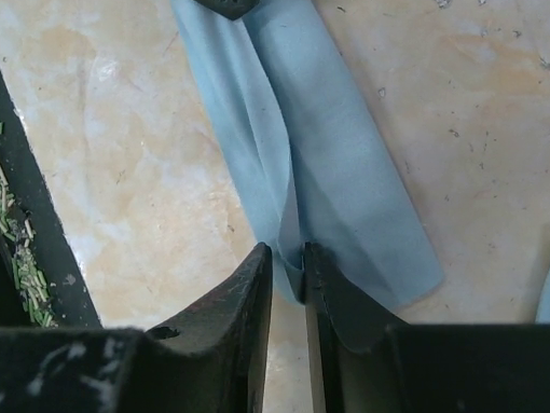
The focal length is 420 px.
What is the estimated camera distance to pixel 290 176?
14.4cm

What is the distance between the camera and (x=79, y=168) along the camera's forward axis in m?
0.168

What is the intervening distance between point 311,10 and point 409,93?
45mm

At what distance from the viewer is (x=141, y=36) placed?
160mm

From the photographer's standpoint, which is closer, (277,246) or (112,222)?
(277,246)

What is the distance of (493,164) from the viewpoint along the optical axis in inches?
5.50

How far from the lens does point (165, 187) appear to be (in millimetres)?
162

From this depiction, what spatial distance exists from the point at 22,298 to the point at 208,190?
104mm

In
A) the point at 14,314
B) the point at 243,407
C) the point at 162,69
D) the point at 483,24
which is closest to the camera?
the point at 243,407

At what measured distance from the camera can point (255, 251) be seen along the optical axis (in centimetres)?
13.4

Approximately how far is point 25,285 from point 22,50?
0.100 meters

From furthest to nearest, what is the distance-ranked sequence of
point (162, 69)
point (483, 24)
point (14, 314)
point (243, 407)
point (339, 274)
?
point (14, 314), point (162, 69), point (483, 24), point (339, 274), point (243, 407)

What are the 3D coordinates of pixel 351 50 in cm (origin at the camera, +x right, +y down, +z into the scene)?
(2.7, -5.5, 14.6)

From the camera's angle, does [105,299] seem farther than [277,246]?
Yes

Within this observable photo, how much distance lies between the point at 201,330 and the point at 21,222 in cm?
15.3

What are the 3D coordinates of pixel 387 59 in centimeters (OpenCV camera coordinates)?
(3.9, -5.1, 14.4)

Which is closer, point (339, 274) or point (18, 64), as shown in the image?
point (339, 274)

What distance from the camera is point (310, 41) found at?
5.66 inches

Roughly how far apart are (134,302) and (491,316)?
0.432ft

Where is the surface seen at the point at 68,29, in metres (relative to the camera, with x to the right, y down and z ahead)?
(-0.080, -0.069, 0.166)

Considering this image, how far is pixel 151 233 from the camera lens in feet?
0.539

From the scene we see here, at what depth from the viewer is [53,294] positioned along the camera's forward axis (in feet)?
0.632

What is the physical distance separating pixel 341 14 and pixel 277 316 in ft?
0.365
